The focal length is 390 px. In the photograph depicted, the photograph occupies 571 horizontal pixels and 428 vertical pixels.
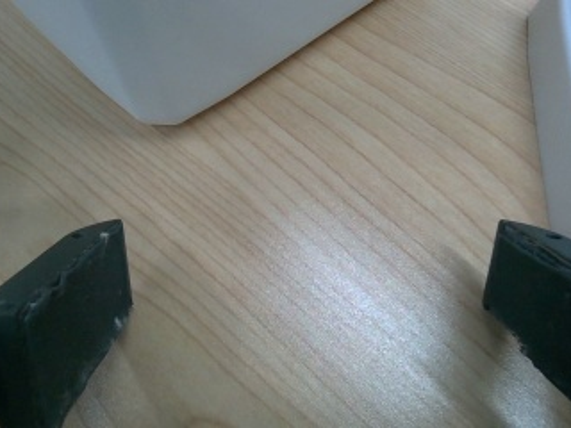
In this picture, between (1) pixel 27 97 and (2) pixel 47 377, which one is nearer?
(2) pixel 47 377

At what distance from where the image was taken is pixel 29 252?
10.3cm

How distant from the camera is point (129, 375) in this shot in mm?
90

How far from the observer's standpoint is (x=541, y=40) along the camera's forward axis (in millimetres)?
136

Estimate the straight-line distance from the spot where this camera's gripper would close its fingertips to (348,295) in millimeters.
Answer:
22

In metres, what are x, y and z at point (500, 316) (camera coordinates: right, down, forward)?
(0.045, 0.022, 0.083)

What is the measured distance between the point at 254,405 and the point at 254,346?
0.51 inches

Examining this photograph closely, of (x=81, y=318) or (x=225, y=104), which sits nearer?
(x=81, y=318)

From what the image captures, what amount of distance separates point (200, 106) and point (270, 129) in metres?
0.023

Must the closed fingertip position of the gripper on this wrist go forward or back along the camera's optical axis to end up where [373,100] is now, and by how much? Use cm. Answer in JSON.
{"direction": "forward", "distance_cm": 1.8}

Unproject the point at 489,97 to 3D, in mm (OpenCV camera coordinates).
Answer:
(69, -39, 132)

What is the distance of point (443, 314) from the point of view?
0.323 ft

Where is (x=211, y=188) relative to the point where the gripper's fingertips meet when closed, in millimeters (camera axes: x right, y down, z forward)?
(-27, -14, 1)

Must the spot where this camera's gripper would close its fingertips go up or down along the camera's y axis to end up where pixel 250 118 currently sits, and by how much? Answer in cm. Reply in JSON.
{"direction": "up", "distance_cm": 3.7}

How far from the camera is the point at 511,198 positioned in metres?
0.114

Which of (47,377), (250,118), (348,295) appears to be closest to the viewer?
(47,377)

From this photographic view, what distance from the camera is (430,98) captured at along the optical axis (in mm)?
131

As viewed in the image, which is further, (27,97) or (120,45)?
(27,97)

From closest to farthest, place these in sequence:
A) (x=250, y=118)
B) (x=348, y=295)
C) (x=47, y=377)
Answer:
(x=47, y=377) → (x=348, y=295) → (x=250, y=118)

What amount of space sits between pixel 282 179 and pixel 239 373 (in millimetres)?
55

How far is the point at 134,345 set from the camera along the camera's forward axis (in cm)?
9.3

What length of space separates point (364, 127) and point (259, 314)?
0.222 ft

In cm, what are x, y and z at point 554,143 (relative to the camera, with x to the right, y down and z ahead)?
(7.9, -2.1, 11.6)

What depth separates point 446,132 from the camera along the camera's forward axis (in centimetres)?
12.5

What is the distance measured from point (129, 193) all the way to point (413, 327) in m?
0.086

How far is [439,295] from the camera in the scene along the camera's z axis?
10.1 cm
